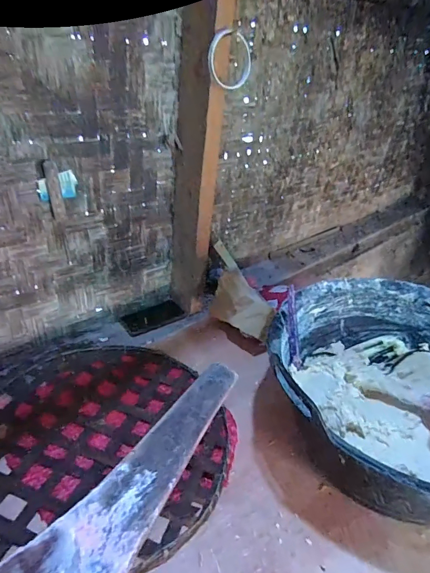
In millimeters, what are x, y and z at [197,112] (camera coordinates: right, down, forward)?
(-33, -339, 755)

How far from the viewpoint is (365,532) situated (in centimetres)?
51.4

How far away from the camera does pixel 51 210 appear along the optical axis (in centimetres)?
73.6

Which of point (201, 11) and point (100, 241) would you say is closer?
point (201, 11)

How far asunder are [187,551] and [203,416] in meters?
0.379

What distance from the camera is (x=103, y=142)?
0.747 meters

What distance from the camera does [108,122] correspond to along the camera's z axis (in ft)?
2.408

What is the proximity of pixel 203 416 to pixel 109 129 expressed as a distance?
0.676m

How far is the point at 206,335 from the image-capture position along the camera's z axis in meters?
0.829

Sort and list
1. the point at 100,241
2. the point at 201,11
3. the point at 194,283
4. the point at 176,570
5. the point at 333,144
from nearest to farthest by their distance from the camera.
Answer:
the point at 176,570 < the point at 201,11 < the point at 100,241 < the point at 194,283 < the point at 333,144

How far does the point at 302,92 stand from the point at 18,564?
109.4 centimetres

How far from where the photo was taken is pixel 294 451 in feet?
1.995

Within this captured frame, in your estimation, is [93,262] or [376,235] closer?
[93,262]

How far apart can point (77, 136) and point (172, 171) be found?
0.223 metres

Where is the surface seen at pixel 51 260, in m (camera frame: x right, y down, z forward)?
(-0.337, -0.054, 0.797)

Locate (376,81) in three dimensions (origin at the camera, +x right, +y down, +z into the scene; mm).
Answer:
(506, -645, 1216)

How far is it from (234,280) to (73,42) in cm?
50.0

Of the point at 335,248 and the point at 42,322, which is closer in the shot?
the point at 42,322

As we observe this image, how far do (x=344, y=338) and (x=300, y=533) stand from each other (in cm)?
35.7

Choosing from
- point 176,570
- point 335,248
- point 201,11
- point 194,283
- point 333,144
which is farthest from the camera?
point 335,248

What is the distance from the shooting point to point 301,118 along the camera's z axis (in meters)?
1.046

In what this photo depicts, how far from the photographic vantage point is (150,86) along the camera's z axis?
2.449ft

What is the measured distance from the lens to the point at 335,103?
111.0 centimetres
